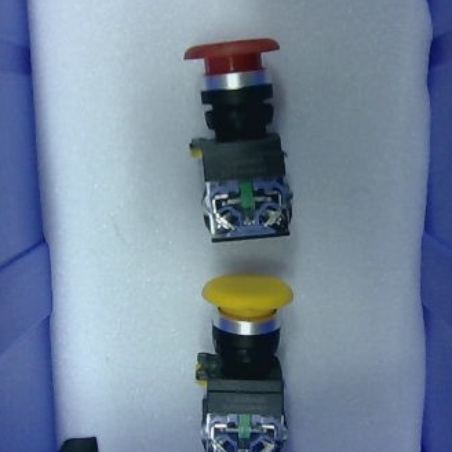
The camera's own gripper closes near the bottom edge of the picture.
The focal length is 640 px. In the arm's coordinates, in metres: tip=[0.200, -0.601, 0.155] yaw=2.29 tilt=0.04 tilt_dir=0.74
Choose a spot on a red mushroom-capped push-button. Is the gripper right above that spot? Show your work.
Red mushroom-capped push-button: pixel (239, 54)
Spot straight below the gripper: (279, 315)
Gap right in the image ≈ -0.015 m
Gap up in the image ≈ 0.109 m
Image right, in the arm's axes = (cos(yaw), sin(yaw)) = (cos(2.29), sin(2.29)) = (-0.659, 0.752)
Image up, in the arm's axes = (-sin(yaw), cos(yaw)) = (-0.752, -0.659)
Move = gap right × image right + gap up × image up = -0.015 × (-0.659, 0.752) + 0.109 × (-0.752, -0.659) = (-0.072, -0.083) m
New position = tip + move = (0.200, -0.601) + (-0.072, -0.083) = (0.128, -0.684) m
Distance to move = √((-0.072)² + (-0.083)²) = 0.110 m
Lined up (within 0.02 m)? 0.110 ≥ 0.02, so no
